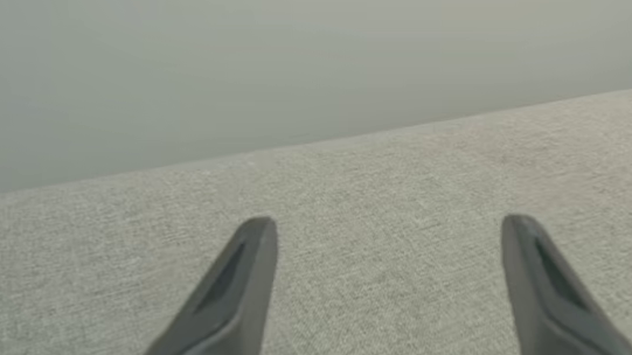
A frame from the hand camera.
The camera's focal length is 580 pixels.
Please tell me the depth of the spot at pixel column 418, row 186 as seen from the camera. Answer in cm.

The depth is 25.5 centimetres.

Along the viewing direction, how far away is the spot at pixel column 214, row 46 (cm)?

The camera is 46.8 centimetres from the spot at pixel column 214, row 46.

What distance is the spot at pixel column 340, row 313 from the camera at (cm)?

Depth: 17.8 centimetres.

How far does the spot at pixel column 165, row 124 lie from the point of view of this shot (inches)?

About 19.1 inches from the camera.

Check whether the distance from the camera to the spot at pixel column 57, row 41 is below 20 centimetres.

No.

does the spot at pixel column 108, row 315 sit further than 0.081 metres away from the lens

Yes.

